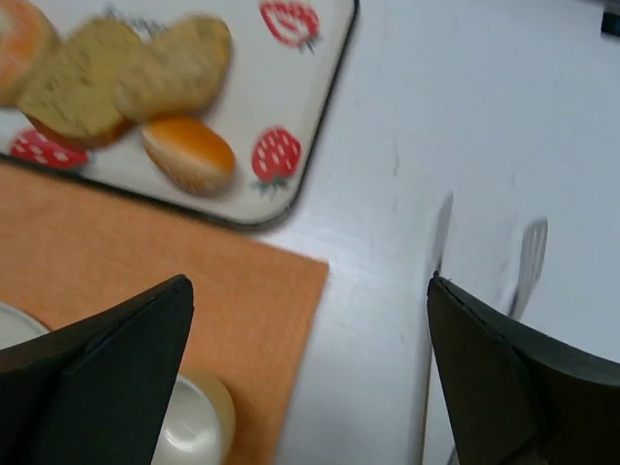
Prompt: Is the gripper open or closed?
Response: It is open

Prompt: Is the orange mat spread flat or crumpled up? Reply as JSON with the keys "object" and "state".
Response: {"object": "orange mat", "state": "spread flat"}

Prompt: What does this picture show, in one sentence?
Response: Two dark gripper fingers reach over a white surface with a strawberry-patterned tray of bread-like items, an orange mat, a cup, part of a white dish and some cutlery.

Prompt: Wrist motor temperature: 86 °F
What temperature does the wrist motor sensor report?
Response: The wrist motor sensor reports 86 °F.

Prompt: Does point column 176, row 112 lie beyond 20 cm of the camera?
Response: yes

